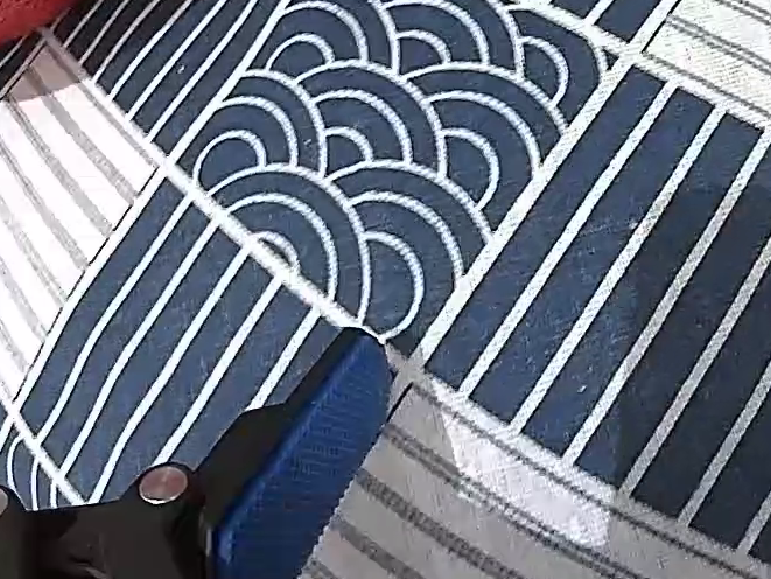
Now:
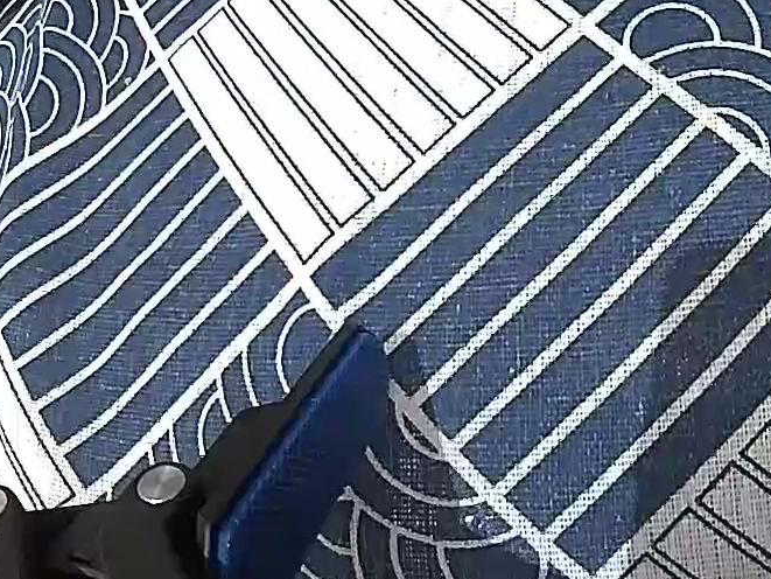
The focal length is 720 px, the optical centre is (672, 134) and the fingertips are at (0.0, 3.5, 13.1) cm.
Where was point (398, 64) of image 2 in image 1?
[51, 222]
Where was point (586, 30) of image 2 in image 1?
[167, 171]
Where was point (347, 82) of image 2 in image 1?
[23, 242]
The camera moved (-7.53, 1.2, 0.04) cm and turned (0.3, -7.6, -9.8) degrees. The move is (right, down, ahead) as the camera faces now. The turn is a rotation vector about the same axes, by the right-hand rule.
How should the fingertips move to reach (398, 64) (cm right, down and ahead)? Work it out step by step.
Same point in image 1: (51, 222)
Lens distortion: too large to triangulate
Estimated depth ≈ 14.0 cm
Right of the camera ≈ -5.6 cm
Down from the camera ≈ -1.4 cm
From the fingertips = (right, down, depth) − fingertips = (-5.6, -1.4, 14.0) − (0.0, 3.5, 13.1) = (-5.6, -4.9, 0.9) cm
Between the fingers? no
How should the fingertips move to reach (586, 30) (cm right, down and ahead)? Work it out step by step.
Same point in image 1: (167, 171)
Lens distortion: too large to triangulate
Estimated depth ≈ 14.2 cm
Right of the camera = (x − centre x) × depth / focal length = (586 − 672) × 14.2 / 720 = -1.7 cm
Down from the camera = (y − centre y) × depth / focal length = (30 − 134) × 14.2 / 720 = -2.1 cm
From the fingertips = (right, down, depth) − fingertips = (-1.7, -2.1, 14.2) − (0.0, 3.5, 13.1) = (-1.7, -5.6, 1.1) cm
Between the fingers? no
